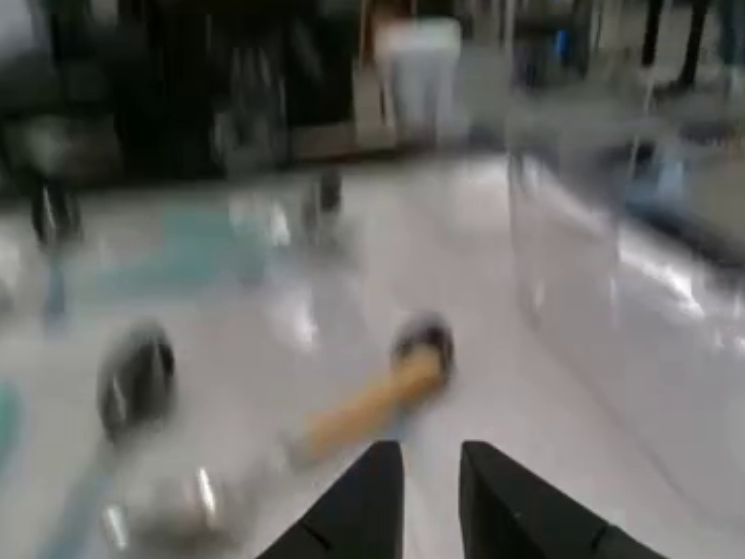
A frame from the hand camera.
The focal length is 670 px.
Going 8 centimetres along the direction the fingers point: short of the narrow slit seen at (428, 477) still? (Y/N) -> Y.
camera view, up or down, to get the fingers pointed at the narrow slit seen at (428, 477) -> Should be down.
